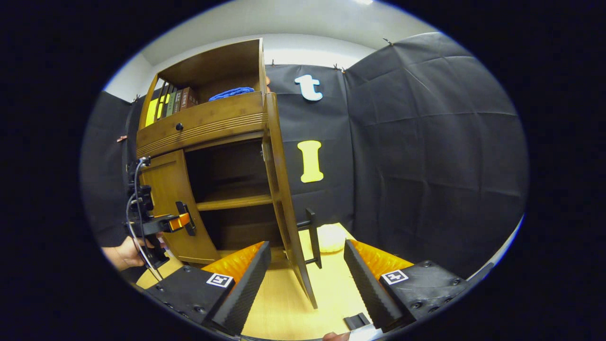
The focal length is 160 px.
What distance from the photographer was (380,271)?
2.92 inches

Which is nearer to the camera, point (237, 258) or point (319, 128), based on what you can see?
point (237, 258)

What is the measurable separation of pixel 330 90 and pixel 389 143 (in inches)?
26.89

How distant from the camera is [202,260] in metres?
0.405

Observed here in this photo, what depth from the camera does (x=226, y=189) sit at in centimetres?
63.8

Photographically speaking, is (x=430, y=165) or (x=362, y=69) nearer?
(x=430, y=165)

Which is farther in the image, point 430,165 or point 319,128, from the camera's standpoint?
point 319,128

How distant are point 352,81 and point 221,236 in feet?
4.964

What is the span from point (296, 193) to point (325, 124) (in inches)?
23.81

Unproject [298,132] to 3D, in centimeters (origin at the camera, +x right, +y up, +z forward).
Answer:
(-3.8, 32.3, 99.6)

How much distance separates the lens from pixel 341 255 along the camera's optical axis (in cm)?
56.4

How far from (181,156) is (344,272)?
730mm

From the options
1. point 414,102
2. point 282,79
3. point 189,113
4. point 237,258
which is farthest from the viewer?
point 282,79

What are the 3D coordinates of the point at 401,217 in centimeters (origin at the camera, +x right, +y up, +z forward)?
(60.1, -30.2, 75.9)

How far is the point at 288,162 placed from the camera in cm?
100.6

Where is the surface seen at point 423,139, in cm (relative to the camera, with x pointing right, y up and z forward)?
(59.1, 19.9, 55.5)

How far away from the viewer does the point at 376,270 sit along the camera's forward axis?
0.253ft

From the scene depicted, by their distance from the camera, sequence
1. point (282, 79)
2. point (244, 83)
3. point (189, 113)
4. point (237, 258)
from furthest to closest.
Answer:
point (282, 79), point (244, 83), point (189, 113), point (237, 258)

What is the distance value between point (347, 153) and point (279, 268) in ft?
3.220

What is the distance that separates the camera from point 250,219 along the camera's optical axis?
2.582 feet

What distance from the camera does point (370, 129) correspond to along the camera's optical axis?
0.904 meters

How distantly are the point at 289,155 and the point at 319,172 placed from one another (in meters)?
0.257

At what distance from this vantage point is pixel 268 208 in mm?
802
